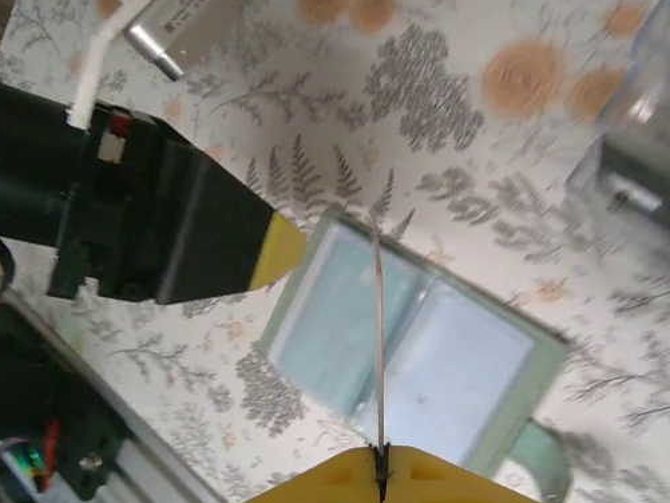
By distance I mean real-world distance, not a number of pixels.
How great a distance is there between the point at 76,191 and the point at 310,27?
21.9cm

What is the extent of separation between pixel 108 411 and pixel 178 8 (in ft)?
1.034

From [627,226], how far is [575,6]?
0.378ft

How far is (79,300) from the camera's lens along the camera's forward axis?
439 mm

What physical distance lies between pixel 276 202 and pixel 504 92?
0.155 meters

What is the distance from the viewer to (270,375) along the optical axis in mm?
332

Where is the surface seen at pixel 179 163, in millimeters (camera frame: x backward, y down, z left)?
(-194, -31, 55)

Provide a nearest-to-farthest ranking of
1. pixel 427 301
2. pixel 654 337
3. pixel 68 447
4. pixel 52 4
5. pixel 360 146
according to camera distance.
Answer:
pixel 654 337 < pixel 427 301 < pixel 360 146 < pixel 68 447 < pixel 52 4

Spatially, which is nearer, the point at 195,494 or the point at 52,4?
the point at 195,494

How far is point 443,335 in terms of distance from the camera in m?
0.268

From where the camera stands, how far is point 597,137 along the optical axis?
0.806 ft

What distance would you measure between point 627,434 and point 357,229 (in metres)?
0.174

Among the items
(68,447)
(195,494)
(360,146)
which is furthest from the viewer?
(68,447)

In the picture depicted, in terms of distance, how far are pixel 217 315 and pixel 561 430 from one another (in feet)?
0.746

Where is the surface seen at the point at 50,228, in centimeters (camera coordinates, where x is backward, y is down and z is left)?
(-19.7, -0.8, 10.3)

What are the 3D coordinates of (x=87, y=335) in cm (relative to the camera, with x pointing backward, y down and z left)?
(-43.0, 6.7, 19.8)

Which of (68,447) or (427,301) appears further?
(68,447)

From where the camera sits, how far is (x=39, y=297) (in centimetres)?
46.8

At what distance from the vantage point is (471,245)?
27.3 cm

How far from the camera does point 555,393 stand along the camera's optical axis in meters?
0.242

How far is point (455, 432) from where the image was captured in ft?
0.852

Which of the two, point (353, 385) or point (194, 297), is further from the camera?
point (353, 385)

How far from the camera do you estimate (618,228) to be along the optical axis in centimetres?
23.6
